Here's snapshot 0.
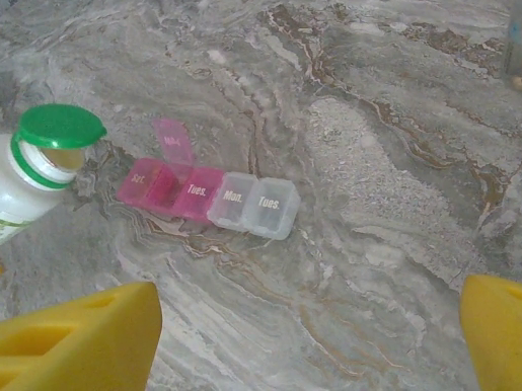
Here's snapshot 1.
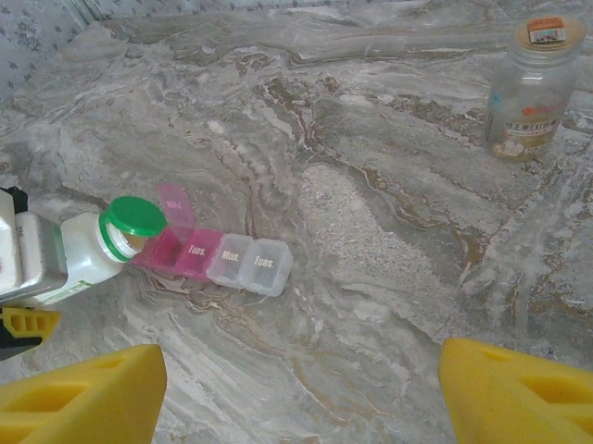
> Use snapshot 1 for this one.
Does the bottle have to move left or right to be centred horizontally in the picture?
left
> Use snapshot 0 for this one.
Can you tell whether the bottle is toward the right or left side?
left
